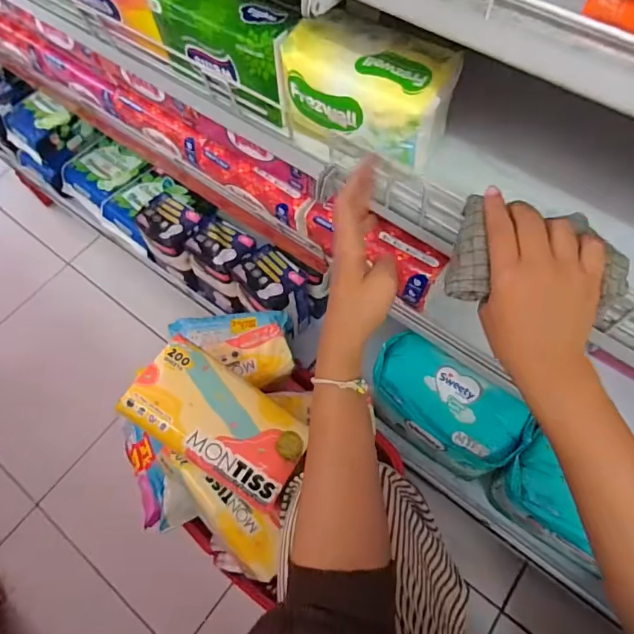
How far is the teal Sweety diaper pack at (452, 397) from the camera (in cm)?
69.0
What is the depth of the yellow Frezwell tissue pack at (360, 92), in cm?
43.3
